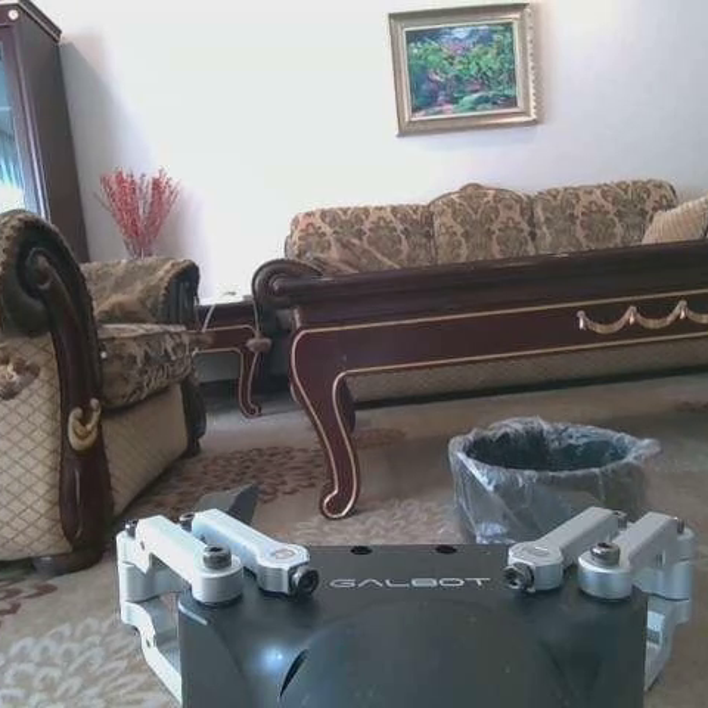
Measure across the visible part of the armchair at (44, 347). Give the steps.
Physical span ≈ 64.6 cm
Edges: (44, 221), (44, 571)
Apparent span = 571 − 221 = 350 px
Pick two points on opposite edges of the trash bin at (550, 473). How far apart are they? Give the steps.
Physical span ≈ 21.9 cm
Edges: (455, 491), (654, 455)
Apparent span = √((654 − 455)² + (491 − 455)²) = 202 px
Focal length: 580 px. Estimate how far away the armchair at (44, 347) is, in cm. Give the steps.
Distance = focal length × physical span ÷ apparent span = 580 × 64.6 ÷ 350 = 107.1 cm
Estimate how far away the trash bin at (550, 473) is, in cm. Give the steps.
Distance = focal length × physical span ÷ apparent span = 580 × 21.9 ÷ 202 = 62.9 cm
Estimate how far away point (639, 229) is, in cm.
295.0
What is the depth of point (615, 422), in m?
1.802
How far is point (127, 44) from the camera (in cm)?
312.7
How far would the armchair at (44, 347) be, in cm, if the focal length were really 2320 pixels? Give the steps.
Distance = focal length × physical span ÷ apparent span = 2320 × 64.6 ÷ 350 = 428.2 cm
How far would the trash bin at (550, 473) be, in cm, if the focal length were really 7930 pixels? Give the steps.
Distance = focal length × physical span ÷ apparent span = 7930 × 21.9 ÷ 202 = 859.7 cm
